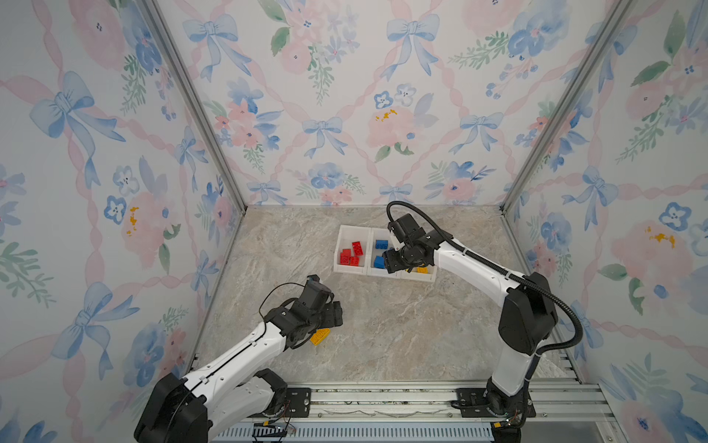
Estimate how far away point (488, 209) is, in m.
1.234
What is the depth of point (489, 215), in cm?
121.4
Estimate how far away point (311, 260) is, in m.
1.057
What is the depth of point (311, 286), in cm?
64.8
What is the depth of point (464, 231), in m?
1.149
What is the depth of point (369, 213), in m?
1.216
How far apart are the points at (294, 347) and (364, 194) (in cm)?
72.9
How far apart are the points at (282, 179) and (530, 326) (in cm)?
100.2
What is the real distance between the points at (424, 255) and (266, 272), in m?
0.631
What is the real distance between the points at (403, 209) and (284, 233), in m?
0.527
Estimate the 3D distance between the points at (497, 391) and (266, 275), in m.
0.794
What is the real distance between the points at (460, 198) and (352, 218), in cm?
50.0
